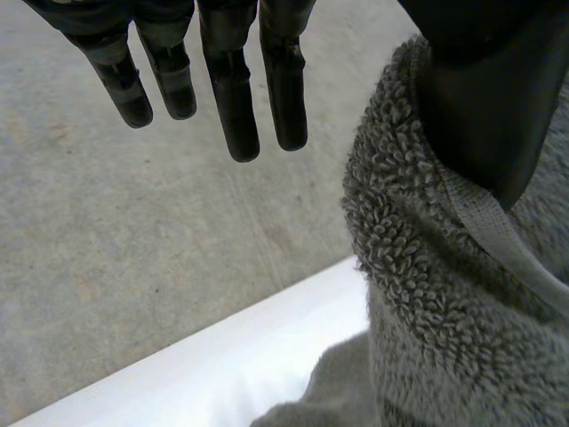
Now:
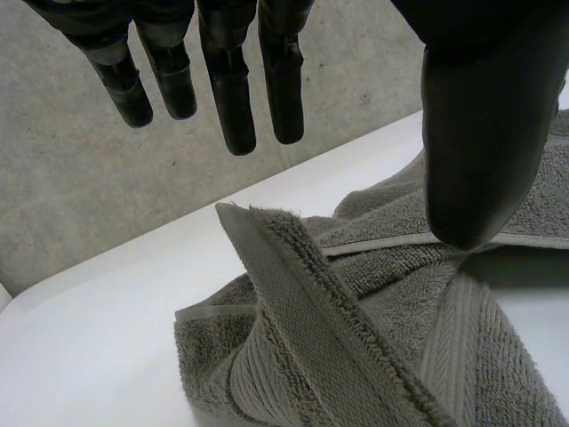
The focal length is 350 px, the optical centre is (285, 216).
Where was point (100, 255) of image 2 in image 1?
[66, 399]
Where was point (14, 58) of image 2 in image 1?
[4, 194]
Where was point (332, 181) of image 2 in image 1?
[321, 314]
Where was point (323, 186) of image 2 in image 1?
[311, 321]
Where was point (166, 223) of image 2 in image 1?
[145, 357]
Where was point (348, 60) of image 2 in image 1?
[339, 178]
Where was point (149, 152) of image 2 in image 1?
[131, 280]
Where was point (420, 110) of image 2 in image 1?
hidden
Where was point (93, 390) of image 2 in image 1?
out of view
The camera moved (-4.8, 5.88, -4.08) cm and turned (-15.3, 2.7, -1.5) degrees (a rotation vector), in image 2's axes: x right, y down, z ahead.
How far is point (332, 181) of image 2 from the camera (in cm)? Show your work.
Match in image 1: (321, 314)
Lens distortion: small
Without the rotation = (321, 314) rotated by (15.3, -2.7, 1.5) degrees = (302, 219)
Parallax in y = 219 − 181 = 38 px
Pixels from centre = 219 − 216 = 3 px
Depth = (focal length × move down − pixels from centre × move ahead) ÷ parallax = (350 × 5.88 − 3 × (-4.08)) ÷ 38 = (2058 − (-12.24)) ÷ 38 = 2070.24 ÷ 38 = 54.5 cm
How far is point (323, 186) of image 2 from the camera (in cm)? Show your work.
Match in image 1: (311, 321)
Lens distortion: small
Without the rotation = (311, 321) rotated by (15.3, -2.7, 1.5) degrees = (292, 225)
Parallax in y = 225 − 186 = 39 px
Pixels from centre = 225 − 216 = 9 px
Depth = (focal length × move down − pixels from centre × move ahead) ÷ parallax = (350 × 5.88 − 9 × (-4.08)) ÷ 39 = (2058 − (-36.72)) ÷ 39 = 2094.72 ÷ 39 = 53.7 cm
